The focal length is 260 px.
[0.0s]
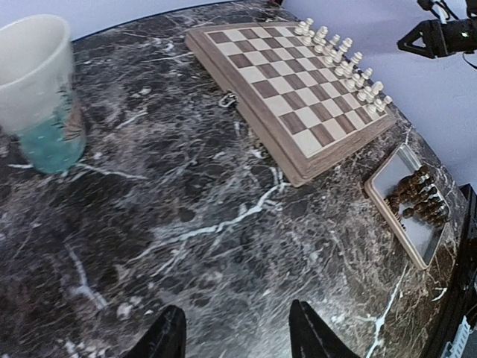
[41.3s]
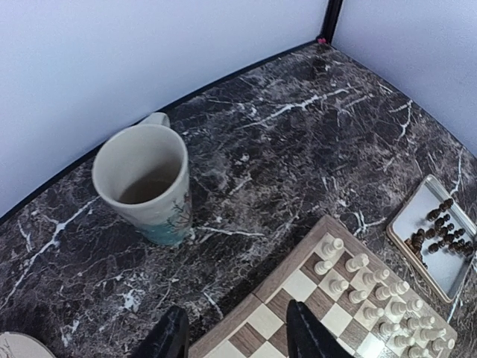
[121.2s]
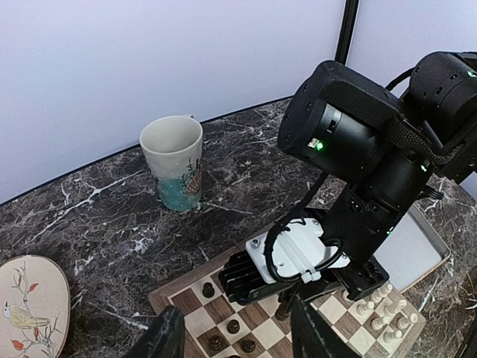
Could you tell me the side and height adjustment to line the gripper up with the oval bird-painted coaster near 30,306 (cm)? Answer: left: 31.5 and down: 20.3
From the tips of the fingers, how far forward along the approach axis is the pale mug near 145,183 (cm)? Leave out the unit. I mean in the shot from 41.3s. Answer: 20.9
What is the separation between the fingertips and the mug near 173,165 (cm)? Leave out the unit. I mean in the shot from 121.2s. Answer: 27.1
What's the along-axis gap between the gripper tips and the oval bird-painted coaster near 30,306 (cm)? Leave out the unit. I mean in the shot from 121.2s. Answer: 10.8
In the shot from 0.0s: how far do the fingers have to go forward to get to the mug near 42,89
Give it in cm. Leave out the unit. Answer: 9.1
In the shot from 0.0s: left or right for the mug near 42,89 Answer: left
